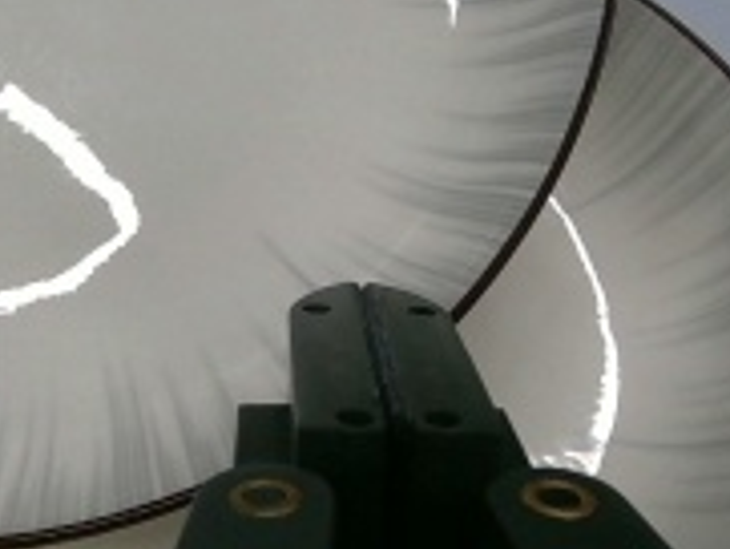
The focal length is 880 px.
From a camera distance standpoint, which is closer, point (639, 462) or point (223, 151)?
point (639, 462)

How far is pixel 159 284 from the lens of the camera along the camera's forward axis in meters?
0.158

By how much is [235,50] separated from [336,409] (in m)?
0.105

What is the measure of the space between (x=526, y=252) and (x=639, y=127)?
29 millimetres

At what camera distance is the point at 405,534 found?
0.076 meters

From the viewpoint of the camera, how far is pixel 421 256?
152 mm

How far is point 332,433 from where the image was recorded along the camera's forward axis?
0.076m

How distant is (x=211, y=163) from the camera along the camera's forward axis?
0.165 m

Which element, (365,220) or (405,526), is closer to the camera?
(405,526)

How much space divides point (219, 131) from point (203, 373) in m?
0.049

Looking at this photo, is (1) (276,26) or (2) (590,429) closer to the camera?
(2) (590,429)

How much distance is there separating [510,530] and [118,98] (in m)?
0.124

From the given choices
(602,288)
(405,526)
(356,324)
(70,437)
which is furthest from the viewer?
(602,288)

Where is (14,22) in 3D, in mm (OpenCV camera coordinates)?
(-65, -47, 160)

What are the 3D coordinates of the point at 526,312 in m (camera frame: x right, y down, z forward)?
(0.027, 0.007, 0.151)

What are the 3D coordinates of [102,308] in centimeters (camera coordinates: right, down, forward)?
(-4.7, 0.6, 15.3)

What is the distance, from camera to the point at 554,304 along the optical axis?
0.499ft

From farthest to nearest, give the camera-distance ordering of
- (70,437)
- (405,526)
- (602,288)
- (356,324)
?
(602,288) → (70,437) → (356,324) → (405,526)

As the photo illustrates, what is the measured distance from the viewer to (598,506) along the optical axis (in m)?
0.070

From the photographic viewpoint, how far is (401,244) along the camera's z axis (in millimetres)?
156

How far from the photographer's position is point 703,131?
0.149m

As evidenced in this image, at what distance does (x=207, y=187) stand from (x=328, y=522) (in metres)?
0.107

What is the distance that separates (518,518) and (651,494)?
0.235 ft
